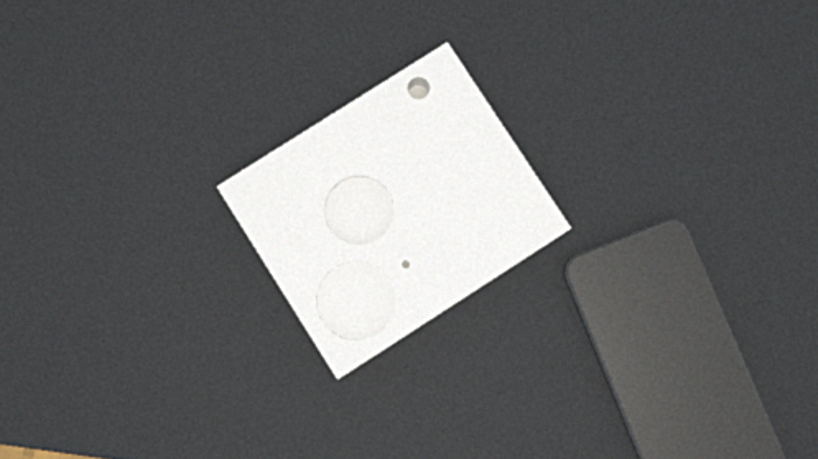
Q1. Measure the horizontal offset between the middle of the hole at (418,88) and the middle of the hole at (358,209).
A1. 73 mm

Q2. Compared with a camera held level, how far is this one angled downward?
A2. 84 deg

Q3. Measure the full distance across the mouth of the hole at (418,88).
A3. 13 mm

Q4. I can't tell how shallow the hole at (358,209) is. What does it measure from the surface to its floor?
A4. 7 mm

